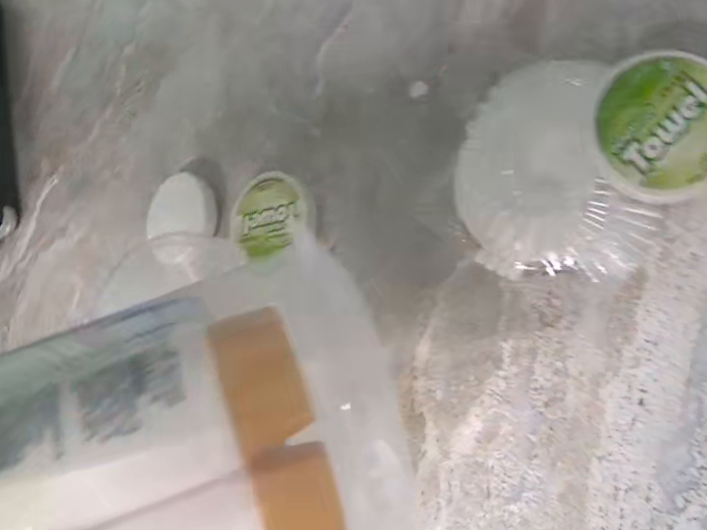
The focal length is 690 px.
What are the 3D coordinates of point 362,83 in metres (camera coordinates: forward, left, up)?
(0.318, -0.004, 0.081)

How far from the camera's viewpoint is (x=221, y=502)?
0.154 meters

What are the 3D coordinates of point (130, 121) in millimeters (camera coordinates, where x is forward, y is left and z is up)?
(405, 137, 83)

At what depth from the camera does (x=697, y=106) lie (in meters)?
0.241

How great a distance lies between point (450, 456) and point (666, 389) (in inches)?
3.13

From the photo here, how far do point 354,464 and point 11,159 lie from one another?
404mm

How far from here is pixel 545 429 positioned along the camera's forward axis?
254 mm

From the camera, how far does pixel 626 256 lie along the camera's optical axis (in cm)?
24.7

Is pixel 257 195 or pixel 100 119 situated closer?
pixel 257 195

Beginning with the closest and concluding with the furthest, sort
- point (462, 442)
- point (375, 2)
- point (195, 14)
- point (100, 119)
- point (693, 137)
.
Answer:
1. point (693, 137)
2. point (462, 442)
3. point (375, 2)
4. point (195, 14)
5. point (100, 119)

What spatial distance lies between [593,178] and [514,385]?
0.076m

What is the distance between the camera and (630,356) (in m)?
0.243

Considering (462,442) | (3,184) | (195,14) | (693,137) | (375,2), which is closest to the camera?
(693,137)

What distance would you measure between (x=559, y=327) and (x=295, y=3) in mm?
203

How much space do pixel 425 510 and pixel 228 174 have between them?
180mm

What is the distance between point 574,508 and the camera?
0.246 m

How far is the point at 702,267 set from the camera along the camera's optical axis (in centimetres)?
23.5

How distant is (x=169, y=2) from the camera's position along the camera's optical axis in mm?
403

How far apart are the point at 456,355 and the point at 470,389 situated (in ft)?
0.043

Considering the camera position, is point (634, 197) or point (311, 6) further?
point (311, 6)

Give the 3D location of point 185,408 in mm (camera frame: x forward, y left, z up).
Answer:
(155, 38, -29)

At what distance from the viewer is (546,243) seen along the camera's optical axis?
26.1cm

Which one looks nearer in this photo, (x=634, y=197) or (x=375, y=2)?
(x=634, y=197)
